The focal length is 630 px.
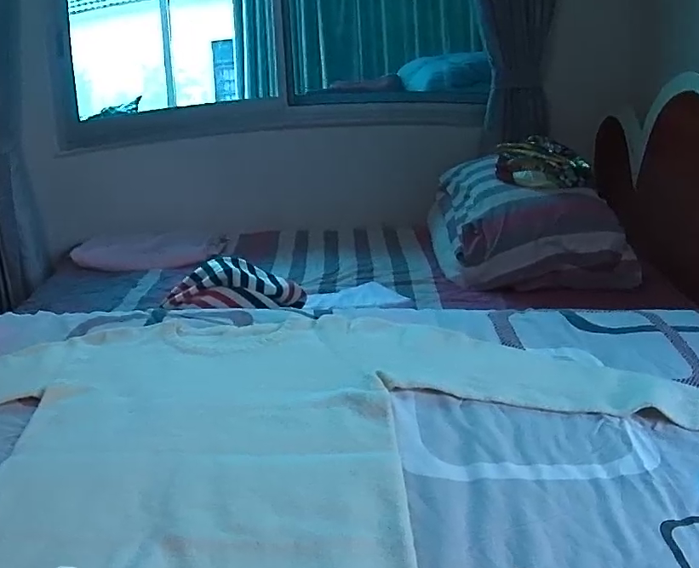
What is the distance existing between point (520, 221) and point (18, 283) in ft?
5.939

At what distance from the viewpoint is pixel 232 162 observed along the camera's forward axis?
229.8cm

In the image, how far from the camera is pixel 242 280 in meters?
1.329

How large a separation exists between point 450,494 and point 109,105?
2349mm

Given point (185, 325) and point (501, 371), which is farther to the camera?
point (185, 325)

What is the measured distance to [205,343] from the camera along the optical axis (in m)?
0.761

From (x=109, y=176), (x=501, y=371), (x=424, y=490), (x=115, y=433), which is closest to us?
(x=424, y=490)

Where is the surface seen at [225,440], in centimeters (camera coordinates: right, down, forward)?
(-11.3, 14.1, 55.7)

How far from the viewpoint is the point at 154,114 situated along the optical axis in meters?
2.289

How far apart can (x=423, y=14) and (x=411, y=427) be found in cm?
208.4

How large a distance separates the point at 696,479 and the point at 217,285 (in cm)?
103.4

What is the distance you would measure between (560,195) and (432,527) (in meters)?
1.407

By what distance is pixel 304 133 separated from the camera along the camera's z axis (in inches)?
89.63

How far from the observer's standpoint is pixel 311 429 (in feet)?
1.881

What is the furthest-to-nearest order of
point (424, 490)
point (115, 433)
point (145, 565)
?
point (115, 433), point (424, 490), point (145, 565)

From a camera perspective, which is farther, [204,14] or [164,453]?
[204,14]

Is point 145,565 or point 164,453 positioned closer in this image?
point 145,565

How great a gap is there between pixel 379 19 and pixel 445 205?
0.822 metres

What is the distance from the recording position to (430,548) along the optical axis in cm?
42.4

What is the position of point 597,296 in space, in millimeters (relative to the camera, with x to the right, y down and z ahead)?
(668, 11, 1628)

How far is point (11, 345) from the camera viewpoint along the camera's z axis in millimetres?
785

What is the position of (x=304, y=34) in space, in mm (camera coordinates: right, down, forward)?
(-153, -966, 2297)

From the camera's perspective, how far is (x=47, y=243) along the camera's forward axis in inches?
91.52
